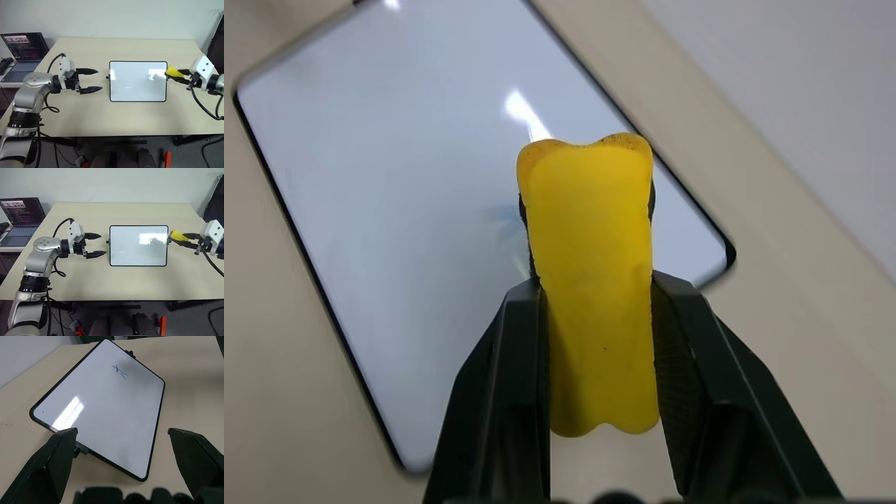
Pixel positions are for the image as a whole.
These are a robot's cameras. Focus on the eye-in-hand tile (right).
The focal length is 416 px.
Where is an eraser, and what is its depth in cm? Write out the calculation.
Location: (593, 305)
Edge pixels: (583, 144), (597, 426)
Span in pixels = √((597 - 583)² + (426 - 144)²) = 282 px
True span ≈ 6.1 cm
Distance from the camera = focal length · true span / span in pixels = 416 · 6.1 / 282 = 9.0 cm
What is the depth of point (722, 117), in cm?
25.2
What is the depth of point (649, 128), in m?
0.247
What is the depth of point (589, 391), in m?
0.087
